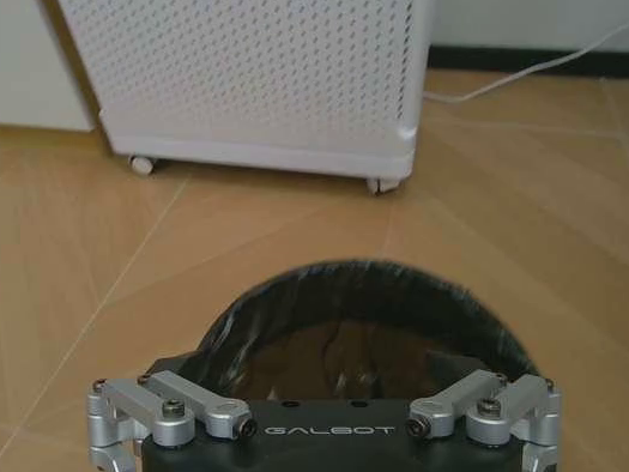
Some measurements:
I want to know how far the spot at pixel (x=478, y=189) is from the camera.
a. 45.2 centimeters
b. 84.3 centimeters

b. 84.3 centimeters

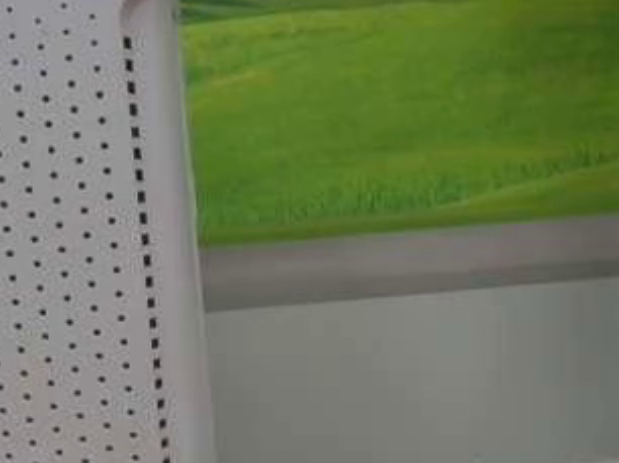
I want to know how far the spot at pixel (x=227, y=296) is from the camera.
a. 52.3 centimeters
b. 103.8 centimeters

b. 103.8 centimeters

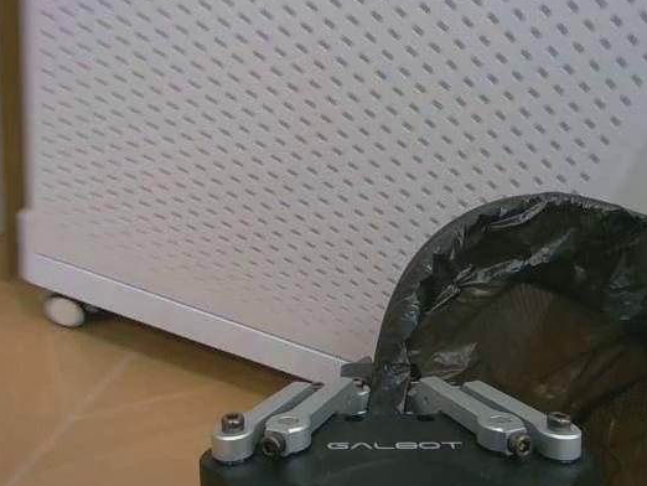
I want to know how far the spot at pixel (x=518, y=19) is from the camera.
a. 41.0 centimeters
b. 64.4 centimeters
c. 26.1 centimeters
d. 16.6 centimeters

a. 41.0 centimeters

